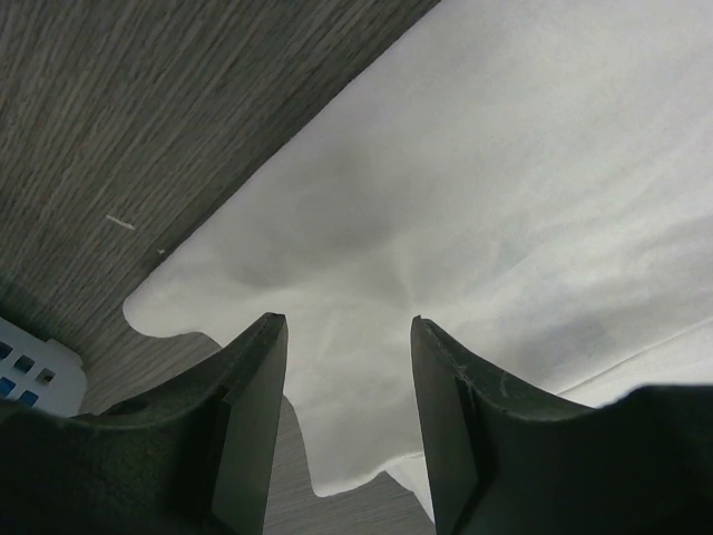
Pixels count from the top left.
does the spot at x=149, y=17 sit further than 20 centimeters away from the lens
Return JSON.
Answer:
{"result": false}
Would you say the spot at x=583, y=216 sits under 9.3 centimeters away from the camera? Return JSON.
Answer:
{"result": false}
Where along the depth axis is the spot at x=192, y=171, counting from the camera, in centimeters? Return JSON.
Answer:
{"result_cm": 14.6}
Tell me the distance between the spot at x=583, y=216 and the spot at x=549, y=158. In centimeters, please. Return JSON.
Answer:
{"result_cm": 2.3}
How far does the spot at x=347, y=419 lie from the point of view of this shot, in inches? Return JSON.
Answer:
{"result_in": 8.1}
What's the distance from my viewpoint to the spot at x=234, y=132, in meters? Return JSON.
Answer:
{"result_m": 0.135}
